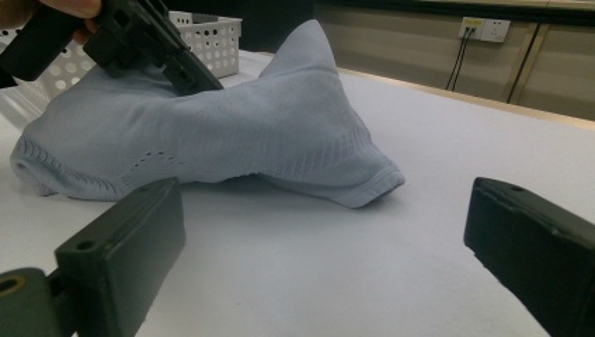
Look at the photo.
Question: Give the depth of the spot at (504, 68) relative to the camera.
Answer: 125.7 cm

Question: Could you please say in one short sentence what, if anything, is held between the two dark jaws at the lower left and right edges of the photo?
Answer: Nothing is held between those jaws, which are open.

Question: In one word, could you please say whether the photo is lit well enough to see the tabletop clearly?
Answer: Yes

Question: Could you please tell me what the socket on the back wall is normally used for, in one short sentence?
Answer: It is normally used to supply electrical power to plugged-in devices.

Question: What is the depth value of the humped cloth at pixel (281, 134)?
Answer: 19.5 cm

